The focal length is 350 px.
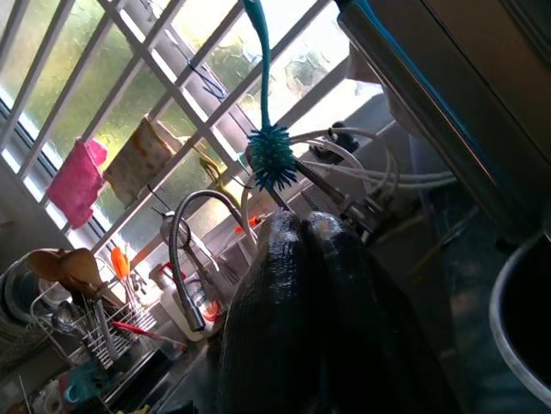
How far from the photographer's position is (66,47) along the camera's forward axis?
834 millimetres

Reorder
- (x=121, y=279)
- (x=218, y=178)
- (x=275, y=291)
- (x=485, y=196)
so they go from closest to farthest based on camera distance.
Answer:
(x=275, y=291) < (x=485, y=196) < (x=218, y=178) < (x=121, y=279)

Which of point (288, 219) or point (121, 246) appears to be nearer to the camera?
point (288, 219)

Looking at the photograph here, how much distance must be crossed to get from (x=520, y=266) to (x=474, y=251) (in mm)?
111

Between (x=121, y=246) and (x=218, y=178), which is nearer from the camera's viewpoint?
(x=218, y=178)

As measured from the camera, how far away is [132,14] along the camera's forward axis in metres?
0.724

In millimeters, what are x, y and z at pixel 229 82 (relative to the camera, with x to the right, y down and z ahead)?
(-94, -247, 693)

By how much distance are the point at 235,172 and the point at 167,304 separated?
1.197 ft

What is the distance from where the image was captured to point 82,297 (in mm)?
776

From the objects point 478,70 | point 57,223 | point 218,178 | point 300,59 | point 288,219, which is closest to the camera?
point 288,219

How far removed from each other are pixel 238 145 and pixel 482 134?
0.530 m

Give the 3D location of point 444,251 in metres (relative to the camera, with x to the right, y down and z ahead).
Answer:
(0.178, 0.051, 0.350)

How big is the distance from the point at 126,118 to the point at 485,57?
793 mm

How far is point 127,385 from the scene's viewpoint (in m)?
0.791

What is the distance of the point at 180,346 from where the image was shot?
0.816m

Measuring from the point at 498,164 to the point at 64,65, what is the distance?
984 millimetres

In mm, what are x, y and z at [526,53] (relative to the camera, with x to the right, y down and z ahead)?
(158, -93, 209)

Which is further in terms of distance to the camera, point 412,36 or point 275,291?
point 412,36

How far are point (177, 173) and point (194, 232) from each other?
142mm

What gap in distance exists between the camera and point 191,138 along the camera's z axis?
722 millimetres

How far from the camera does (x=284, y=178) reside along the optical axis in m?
0.446

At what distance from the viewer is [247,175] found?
714 millimetres

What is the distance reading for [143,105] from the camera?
79.5 cm
